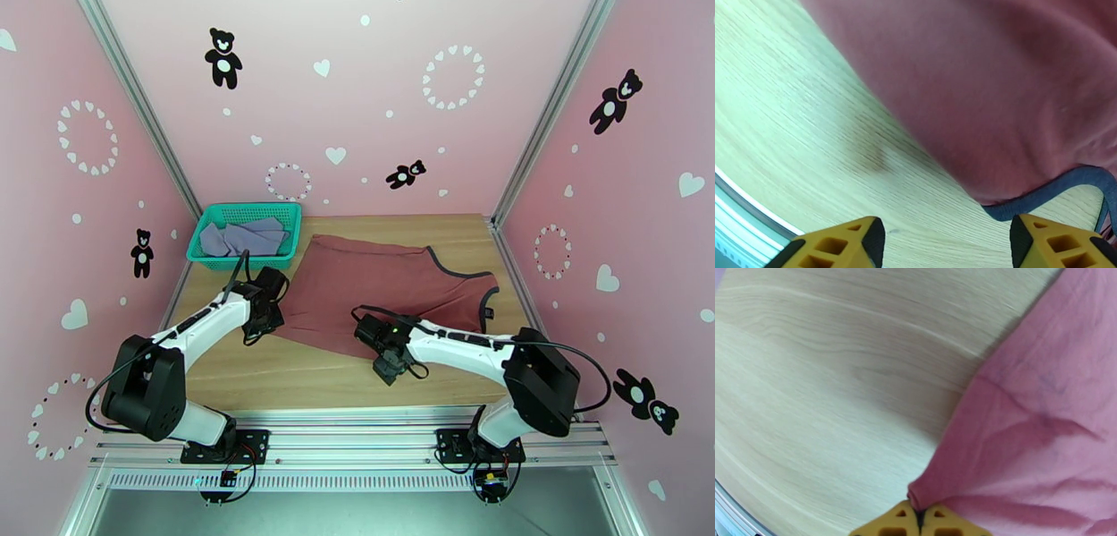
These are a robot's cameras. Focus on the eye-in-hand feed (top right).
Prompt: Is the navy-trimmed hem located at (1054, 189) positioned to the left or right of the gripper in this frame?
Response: right

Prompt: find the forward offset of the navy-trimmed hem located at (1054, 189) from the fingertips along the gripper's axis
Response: 4.2 centimeters

